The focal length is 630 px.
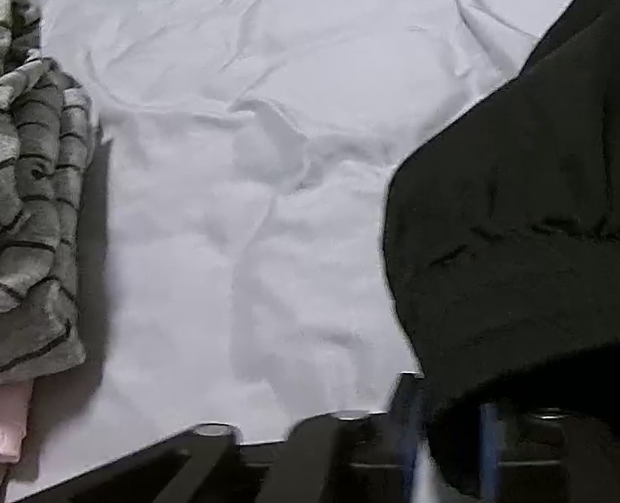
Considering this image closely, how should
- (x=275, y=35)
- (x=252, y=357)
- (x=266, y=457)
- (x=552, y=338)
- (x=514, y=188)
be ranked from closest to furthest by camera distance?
(x=266, y=457), (x=552, y=338), (x=514, y=188), (x=252, y=357), (x=275, y=35)

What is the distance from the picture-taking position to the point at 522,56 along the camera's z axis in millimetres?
274

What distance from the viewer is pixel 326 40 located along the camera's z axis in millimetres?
352

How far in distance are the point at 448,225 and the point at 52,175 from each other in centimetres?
19.2

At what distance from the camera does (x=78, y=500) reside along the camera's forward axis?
3.16 inches

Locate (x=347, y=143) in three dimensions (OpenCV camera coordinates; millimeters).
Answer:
(16, -48, 282)

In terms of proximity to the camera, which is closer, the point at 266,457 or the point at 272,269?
the point at 266,457

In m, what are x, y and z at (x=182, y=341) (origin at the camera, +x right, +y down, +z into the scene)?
(-0.053, 0.036, 0.254)

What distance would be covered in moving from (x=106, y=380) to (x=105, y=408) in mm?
13

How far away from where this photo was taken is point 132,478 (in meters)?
0.088

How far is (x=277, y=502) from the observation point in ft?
0.259

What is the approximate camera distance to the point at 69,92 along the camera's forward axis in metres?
0.348

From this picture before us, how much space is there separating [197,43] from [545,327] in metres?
0.350

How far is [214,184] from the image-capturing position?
30.9 cm

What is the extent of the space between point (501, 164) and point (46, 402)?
22.0 centimetres

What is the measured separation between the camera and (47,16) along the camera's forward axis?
65.7 centimetres

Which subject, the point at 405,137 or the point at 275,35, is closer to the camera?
the point at 405,137

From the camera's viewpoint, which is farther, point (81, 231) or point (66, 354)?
point (81, 231)

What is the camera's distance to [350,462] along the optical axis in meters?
0.097

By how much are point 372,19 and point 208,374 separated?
0.733ft

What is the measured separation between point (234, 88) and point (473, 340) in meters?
0.257

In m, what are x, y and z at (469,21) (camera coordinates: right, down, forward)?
(0.080, -0.121, 0.308)

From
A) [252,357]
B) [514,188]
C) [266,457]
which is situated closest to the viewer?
[266,457]
